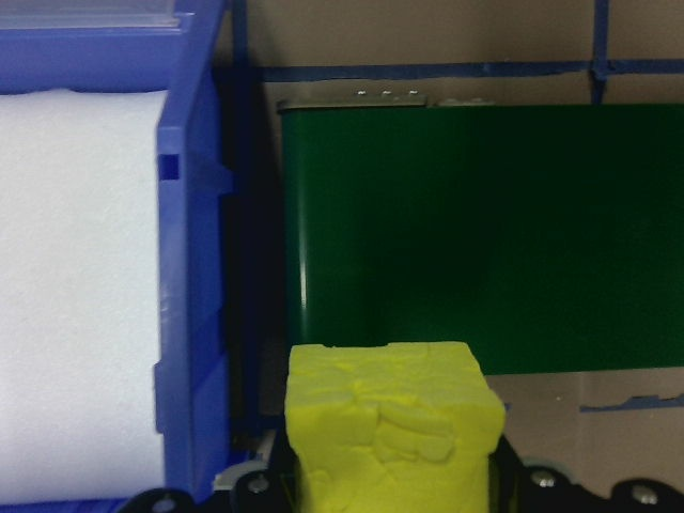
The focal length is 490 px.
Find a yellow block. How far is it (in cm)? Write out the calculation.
Location: (390, 424)
Edges: (285, 427), (503, 427)
Apparent size = 503 − 285 = 218 px
Real size ≈ 5.7 cm
Distance from the camera = focal length × real size ÷ apparent size = 490 × 5.7 ÷ 218 = 12.8 cm
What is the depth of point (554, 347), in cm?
27.3
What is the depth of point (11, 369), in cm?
31.1
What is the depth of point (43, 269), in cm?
30.7
